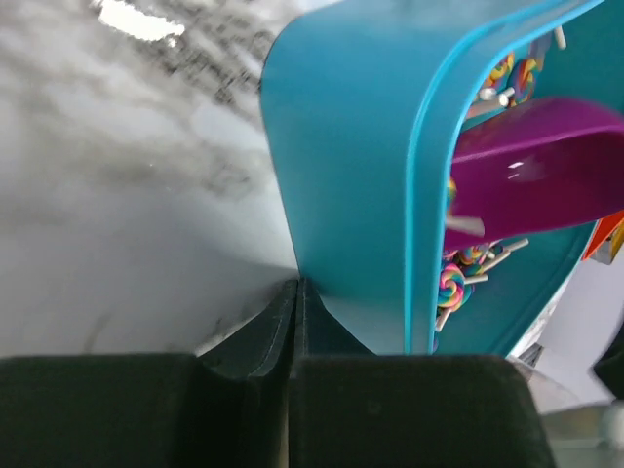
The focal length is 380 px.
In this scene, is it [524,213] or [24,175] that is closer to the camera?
[24,175]

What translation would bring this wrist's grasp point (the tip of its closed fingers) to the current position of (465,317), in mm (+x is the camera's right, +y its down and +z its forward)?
(103, 32, 96)

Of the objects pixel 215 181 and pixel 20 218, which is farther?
pixel 215 181

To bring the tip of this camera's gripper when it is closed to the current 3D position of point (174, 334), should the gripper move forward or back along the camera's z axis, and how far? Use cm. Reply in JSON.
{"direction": "back", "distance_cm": 2.7}

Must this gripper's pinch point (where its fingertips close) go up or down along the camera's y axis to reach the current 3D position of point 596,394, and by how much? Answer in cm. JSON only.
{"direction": "down", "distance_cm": 27.8}

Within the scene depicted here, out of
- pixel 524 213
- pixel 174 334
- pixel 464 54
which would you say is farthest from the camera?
pixel 524 213

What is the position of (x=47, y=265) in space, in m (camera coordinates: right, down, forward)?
(-0.062, 0.006, 0.088)

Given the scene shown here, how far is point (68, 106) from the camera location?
0.078 m

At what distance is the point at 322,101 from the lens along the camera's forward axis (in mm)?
92

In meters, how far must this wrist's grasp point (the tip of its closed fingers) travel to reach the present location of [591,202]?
0.131

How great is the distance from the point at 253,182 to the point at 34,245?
0.059m

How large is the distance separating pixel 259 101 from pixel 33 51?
53mm

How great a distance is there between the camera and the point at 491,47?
0.251ft

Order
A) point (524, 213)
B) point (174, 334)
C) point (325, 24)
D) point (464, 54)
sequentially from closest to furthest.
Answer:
point (464, 54) → point (325, 24) → point (174, 334) → point (524, 213)

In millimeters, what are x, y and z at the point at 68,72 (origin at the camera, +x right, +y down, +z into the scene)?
(-49, -33, 76)

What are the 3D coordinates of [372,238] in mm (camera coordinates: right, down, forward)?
(16, 0, 102)

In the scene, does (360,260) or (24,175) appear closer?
(24,175)

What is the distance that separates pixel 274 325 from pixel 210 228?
38 mm

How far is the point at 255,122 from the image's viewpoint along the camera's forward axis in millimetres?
110

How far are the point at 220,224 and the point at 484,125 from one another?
0.108 meters

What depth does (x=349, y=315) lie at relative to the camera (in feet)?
0.449

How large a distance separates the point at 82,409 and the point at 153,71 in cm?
7.8

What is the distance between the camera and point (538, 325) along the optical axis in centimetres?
65.8

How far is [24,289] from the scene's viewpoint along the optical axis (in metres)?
0.087

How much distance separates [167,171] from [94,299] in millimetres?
39

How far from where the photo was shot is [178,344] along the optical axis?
0.125 metres

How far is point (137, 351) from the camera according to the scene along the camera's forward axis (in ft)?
0.388
